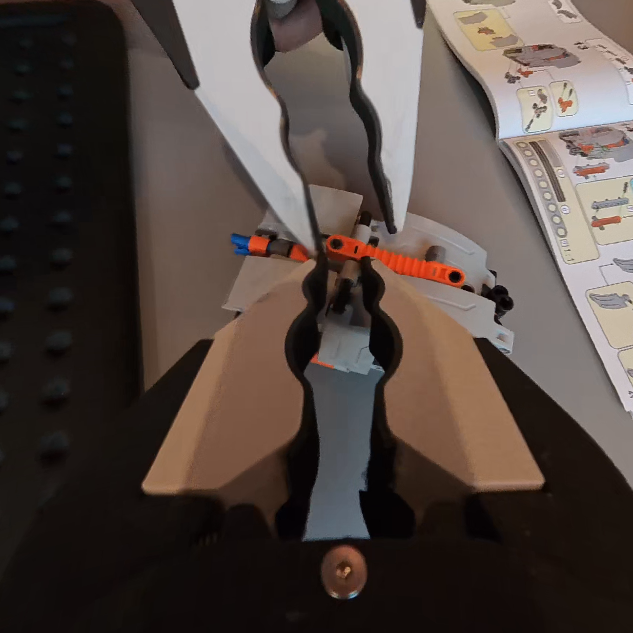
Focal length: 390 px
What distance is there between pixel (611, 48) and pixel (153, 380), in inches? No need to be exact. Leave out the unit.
15
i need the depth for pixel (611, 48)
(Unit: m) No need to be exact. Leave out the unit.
0.26
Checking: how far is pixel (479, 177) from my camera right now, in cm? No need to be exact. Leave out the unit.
24
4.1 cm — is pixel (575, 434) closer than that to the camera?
No
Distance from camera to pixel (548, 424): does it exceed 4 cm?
Yes
